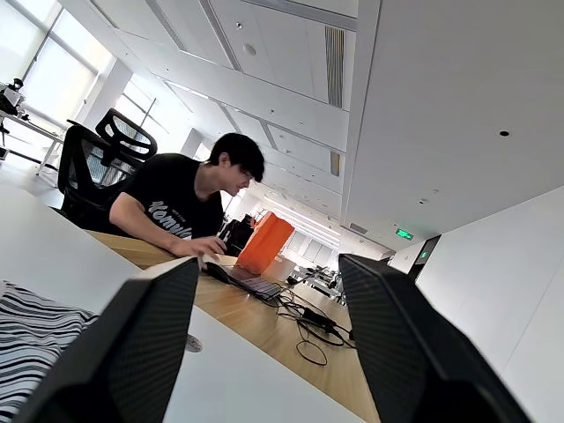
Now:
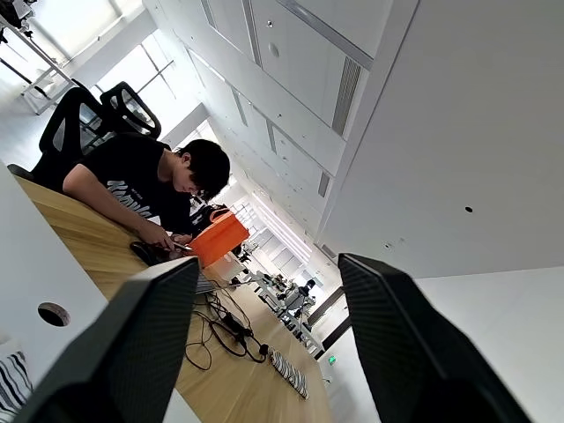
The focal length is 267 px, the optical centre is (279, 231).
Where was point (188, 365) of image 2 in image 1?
[307, 363]
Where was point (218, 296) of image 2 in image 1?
[288, 296]
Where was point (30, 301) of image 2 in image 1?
hidden
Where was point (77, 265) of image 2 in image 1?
hidden
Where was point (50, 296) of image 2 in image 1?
hidden
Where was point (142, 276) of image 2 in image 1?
on the gripper
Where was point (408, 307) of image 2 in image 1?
on the gripper
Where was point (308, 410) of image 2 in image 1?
hidden
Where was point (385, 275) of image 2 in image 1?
on the gripper
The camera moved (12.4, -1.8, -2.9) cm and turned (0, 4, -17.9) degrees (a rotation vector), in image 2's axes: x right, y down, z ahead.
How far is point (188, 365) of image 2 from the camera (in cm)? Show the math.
Same point in image 1: (307, 363)
Lens distortion: small
With the camera's turn undone = (307, 363) rotated by (0, -4, 17.9) degrees = (247, 362)
Disparity in x = 247 - 188 = 59 px
Pixels from centre = 247 - 279 = -32 px
Depth = (focal length * move right - pixels from centre * move ahead) / disparity = (267 * 12.4 - (-32) * (-2.9)) / 59 = (3310.8 - 92.8) / 59 = 3218 / 59 = 54.5 cm
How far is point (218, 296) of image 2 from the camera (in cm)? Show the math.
Same point in image 1: (288, 296)
Lens distortion: small
With the camera's turn undone = (288, 296) rotated by (0, -4, 17.9) degrees = (249, 293)
Disparity in x = 249 - 218 = 31 px
Pixels from centre = 249 - 279 = -30 px
Depth = (focal length * move right - pixels from centre * move ahead) / disparity = (267 * 12.4 - (-30) * (-2.9)) / 31 = (3310.8 - 87) / 31 = 3223.8 / 31 = 104.0 cm
